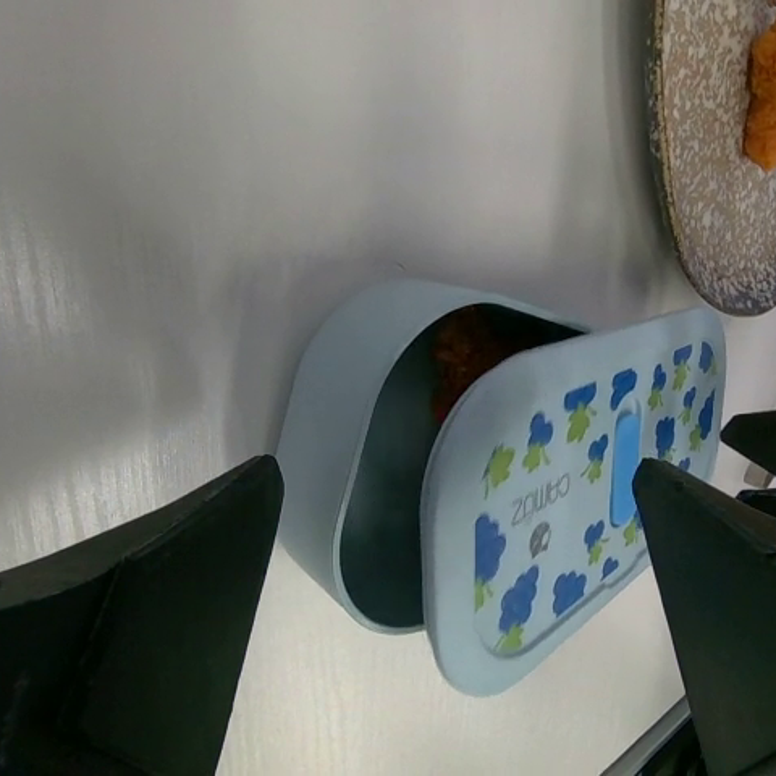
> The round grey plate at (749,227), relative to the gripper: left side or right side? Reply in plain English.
With respect to the fingers, the round grey plate at (749,227) is located on the right.
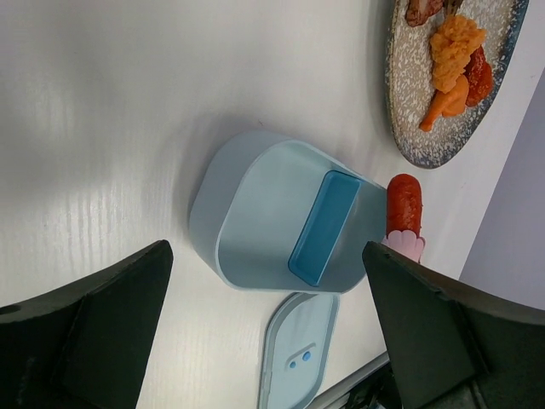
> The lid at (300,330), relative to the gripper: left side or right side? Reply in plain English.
With respect to the fingers, the lid at (300,330) is located on the right.
